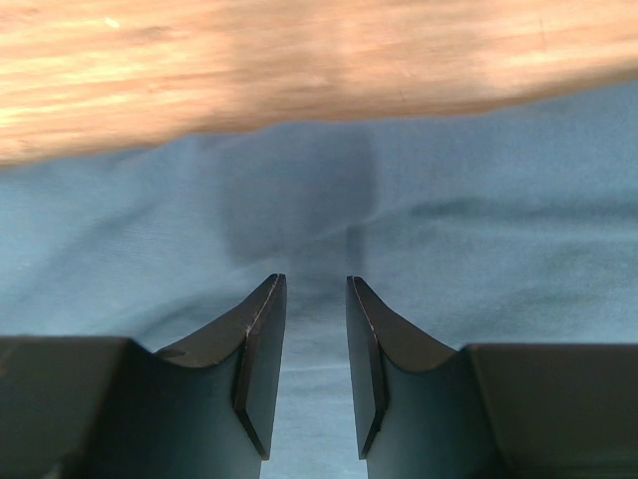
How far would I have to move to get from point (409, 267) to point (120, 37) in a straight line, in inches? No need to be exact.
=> About 5 in.
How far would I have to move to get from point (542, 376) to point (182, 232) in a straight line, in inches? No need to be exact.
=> About 6 in.
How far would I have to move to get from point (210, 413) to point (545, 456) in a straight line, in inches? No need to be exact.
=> About 2 in.
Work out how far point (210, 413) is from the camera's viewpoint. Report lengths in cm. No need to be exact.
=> About 6 cm.
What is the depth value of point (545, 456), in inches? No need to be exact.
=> About 1 in.
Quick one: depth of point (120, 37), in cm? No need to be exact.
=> About 14 cm.
